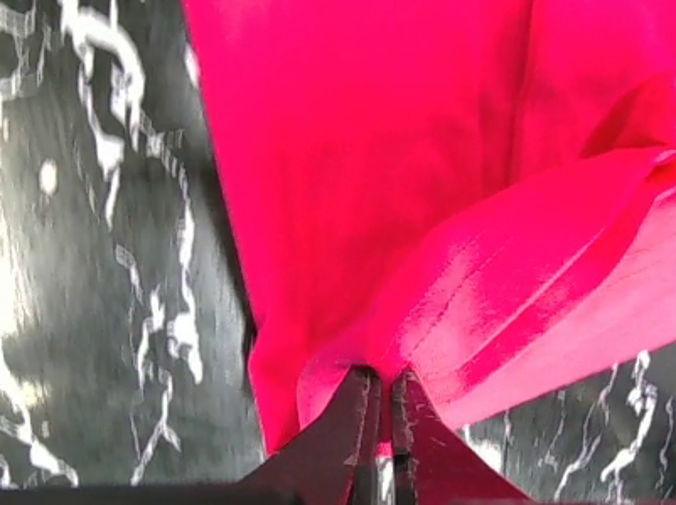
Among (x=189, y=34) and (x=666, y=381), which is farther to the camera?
(x=666, y=381)

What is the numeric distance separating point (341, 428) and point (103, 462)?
0.638 ft

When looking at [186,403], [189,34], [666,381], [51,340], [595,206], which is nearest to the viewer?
[595,206]

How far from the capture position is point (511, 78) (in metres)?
0.25

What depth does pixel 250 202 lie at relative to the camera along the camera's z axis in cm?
24.1

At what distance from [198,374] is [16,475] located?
0.254 feet

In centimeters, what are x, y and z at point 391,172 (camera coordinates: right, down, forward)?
(2.1, -3.0, 24.9)

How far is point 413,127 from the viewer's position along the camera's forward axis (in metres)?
0.24

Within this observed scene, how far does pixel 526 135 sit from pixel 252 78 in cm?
10.6

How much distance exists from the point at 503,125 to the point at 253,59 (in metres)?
0.10

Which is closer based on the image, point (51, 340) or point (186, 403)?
point (51, 340)

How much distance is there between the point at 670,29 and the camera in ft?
0.84

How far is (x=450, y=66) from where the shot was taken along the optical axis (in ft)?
0.79

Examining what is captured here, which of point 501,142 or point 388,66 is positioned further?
point 501,142

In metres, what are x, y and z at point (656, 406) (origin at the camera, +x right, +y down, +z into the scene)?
(0.172, 0.083, 0.337)

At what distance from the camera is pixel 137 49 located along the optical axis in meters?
0.22

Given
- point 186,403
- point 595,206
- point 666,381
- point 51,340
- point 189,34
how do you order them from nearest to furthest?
point 595,206 < point 189,34 < point 51,340 < point 186,403 < point 666,381

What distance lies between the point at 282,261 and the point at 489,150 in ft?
0.30

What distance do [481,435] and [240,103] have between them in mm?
190

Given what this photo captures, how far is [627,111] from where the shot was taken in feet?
0.64

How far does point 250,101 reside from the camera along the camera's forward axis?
229 mm

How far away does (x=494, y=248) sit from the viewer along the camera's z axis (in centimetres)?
14.8

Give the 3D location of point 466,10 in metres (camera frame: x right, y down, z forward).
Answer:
(0.046, -0.086, 0.237)
